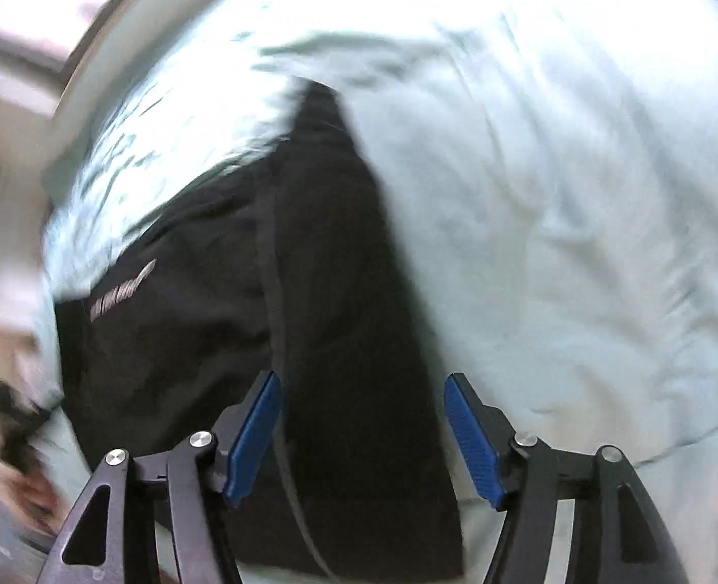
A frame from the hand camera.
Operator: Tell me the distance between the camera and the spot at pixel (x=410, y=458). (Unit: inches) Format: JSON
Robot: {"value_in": 4.7}
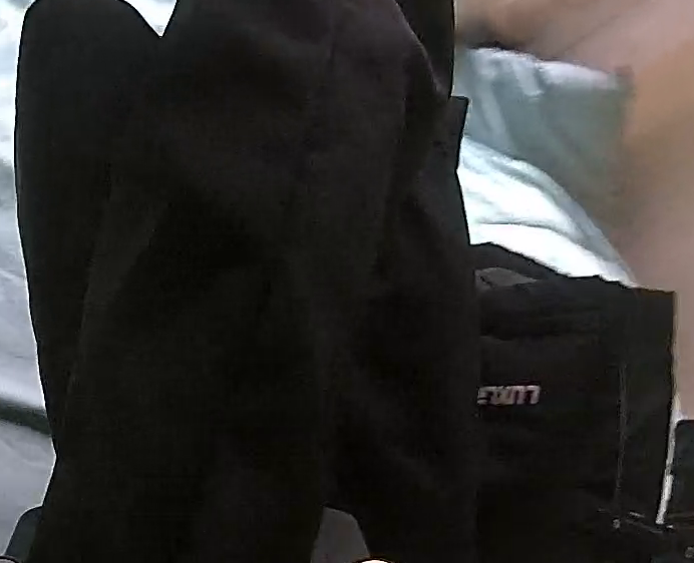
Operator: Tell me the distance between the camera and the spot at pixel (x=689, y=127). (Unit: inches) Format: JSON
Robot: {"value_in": 40.9}
